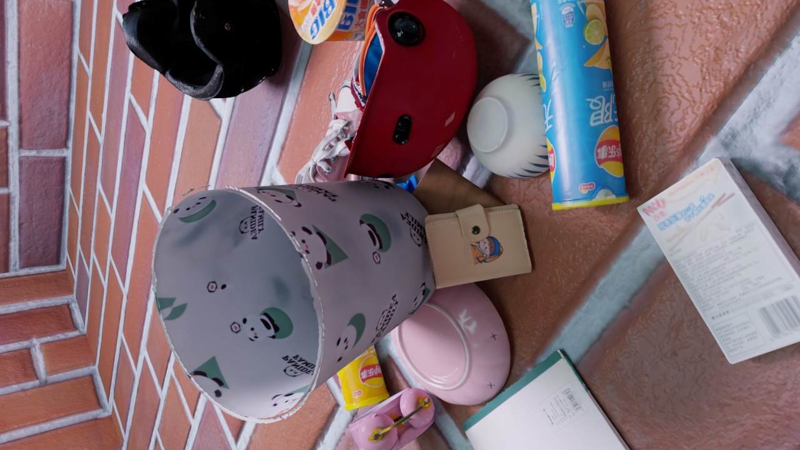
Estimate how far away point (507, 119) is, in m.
0.594
